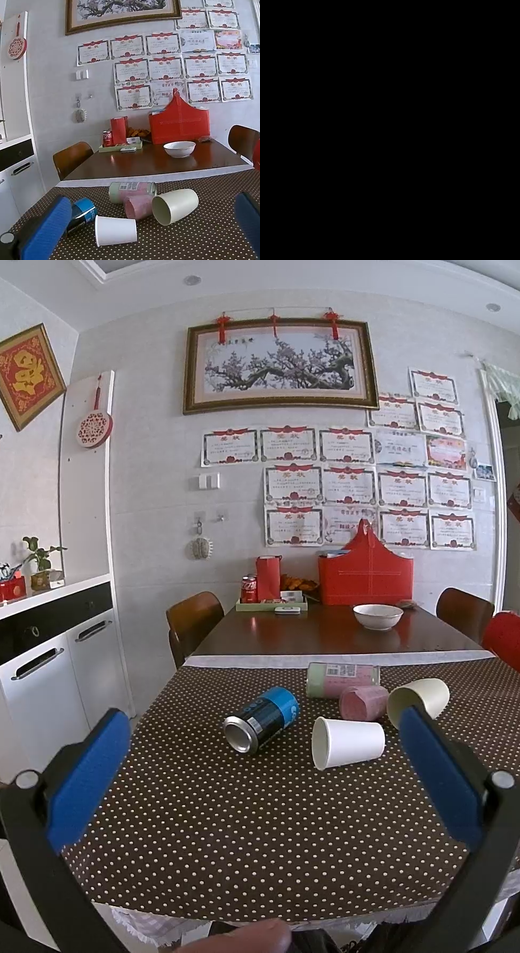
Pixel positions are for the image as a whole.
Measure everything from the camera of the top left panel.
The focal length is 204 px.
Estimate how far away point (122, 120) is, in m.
1.441
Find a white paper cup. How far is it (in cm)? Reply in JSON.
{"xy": [115, 230], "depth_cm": 38.7}
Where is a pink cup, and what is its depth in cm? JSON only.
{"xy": [137, 206], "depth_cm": 48.5}
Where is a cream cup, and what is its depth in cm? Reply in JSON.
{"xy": [174, 206], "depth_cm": 44.8}
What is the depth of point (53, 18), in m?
1.424
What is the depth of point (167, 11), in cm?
140.3
